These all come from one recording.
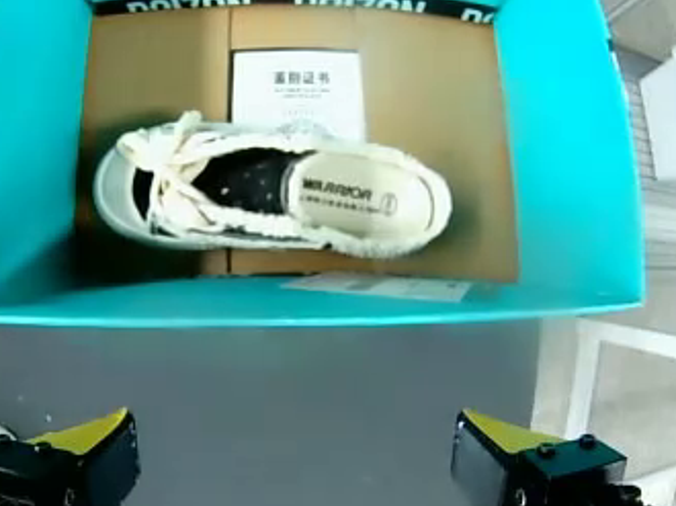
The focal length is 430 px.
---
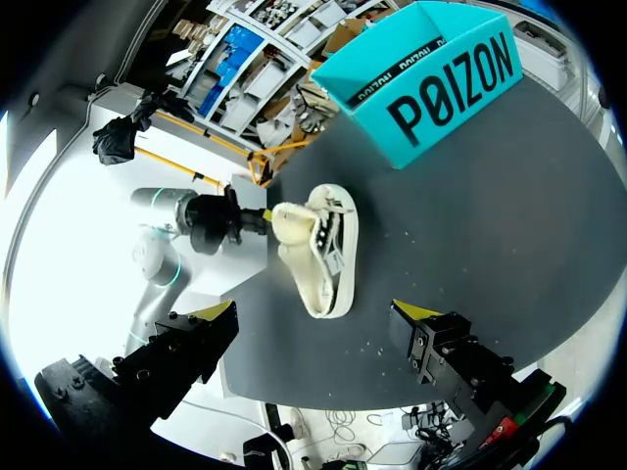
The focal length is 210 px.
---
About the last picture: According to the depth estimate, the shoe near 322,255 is 32.7 centimetres from the camera.
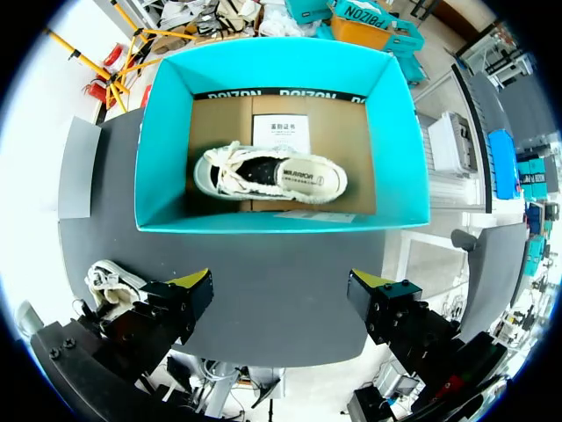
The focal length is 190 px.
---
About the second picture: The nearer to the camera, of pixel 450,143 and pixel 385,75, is pixel 450,143.
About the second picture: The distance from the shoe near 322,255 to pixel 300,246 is 5.1 centimetres.
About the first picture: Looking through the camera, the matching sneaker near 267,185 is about 26.4 centimetres away.
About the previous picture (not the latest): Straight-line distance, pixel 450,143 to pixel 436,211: 13.2 centimetres.
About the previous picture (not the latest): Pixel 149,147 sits 155.8 centimetres from the camera.
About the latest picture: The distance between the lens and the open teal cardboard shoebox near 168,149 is 26.4 centimetres.
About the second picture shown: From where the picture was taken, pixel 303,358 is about 37.5 centimetres away.
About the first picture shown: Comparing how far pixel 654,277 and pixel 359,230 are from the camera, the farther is pixel 654,277.
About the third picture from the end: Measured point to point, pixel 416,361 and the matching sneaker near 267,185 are 19.6 centimetres apart.
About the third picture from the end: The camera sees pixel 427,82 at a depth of 35.6 centimetres.
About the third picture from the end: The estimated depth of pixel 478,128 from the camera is 35.9 centimetres.
